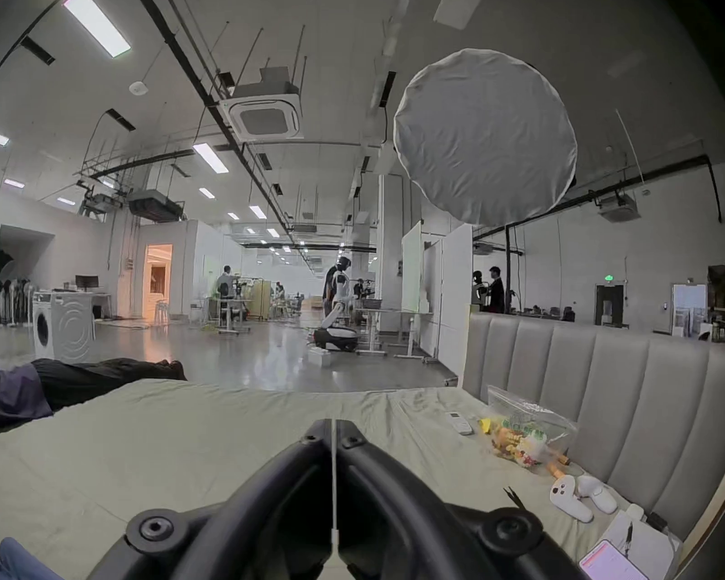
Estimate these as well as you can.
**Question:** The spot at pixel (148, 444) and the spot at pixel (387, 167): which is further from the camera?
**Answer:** The spot at pixel (387, 167).

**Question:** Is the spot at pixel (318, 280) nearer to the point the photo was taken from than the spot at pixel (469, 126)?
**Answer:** No.

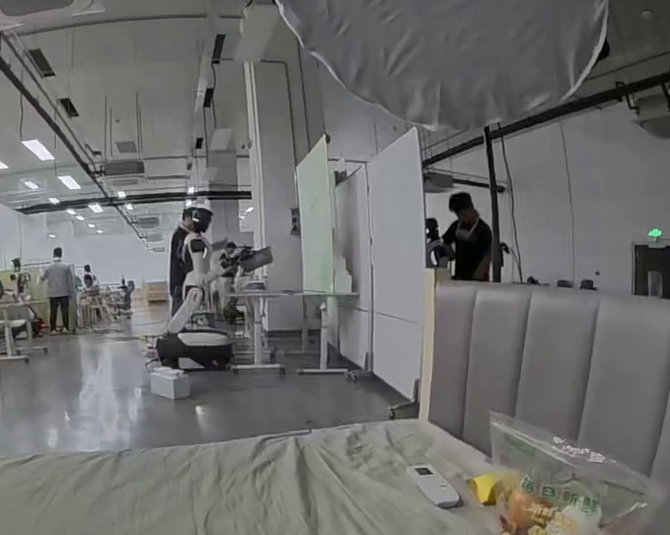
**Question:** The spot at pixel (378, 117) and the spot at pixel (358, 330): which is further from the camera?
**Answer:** The spot at pixel (378, 117).

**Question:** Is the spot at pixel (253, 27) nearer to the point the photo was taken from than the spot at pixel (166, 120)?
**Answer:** Yes.

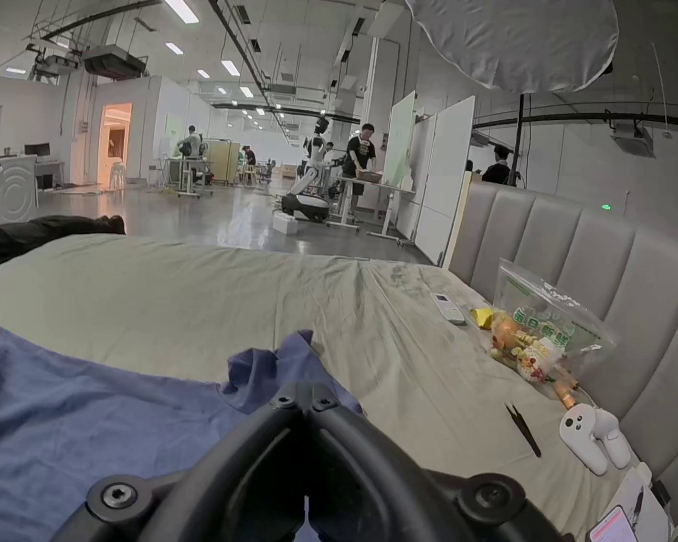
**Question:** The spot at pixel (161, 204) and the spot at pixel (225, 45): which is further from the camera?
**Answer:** The spot at pixel (225, 45).

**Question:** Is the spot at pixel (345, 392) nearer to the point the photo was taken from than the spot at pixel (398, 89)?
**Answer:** Yes.

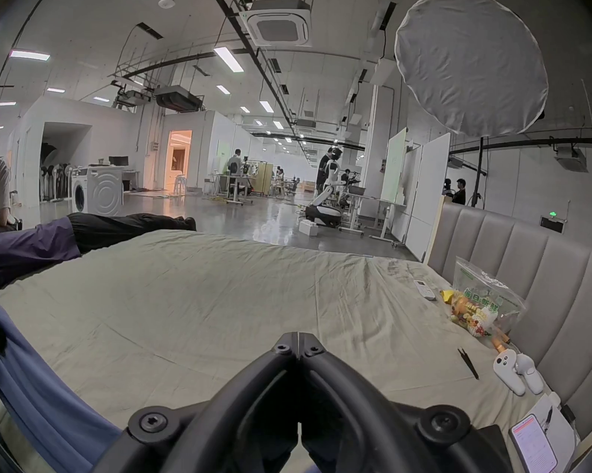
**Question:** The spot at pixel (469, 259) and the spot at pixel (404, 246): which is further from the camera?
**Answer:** The spot at pixel (404, 246).

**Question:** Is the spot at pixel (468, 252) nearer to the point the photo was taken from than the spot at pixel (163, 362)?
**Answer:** No.

